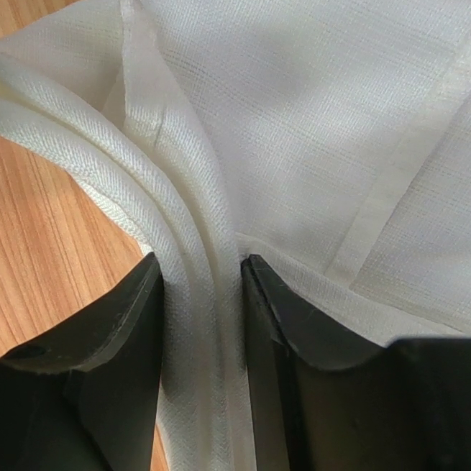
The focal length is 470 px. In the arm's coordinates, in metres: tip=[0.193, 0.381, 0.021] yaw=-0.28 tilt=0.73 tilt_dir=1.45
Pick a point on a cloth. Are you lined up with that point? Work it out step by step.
Cloth: pixel (375, 119)
Going straight down, the gripper lands at: (203, 264)
Gap right in the image ~ 0.052 m
Gap up in the image ~ 0.044 m
Image right, in the arm's axes = (cos(yaw), sin(yaw)) = (cos(-0.28), sin(-0.28)) = (0.961, -0.276)
Image up, in the arm's axes = (-sin(yaw), cos(yaw)) = (0.276, 0.961)
Move = gap right * image right + gap up * image up = 0.052 * (0.961, -0.276) + 0.044 * (0.276, 0.961) = (0.062, 0.028) m
Target = tip + move = (0.193, 0.381) + (0.062, 0.028) = (0.255, 0.409) m
Distance to move = sqrt(0.062**2 + 0.028**2) = 0.068 m
Lined up (within 0.02 m)? 0.068 >= 0.02, so no
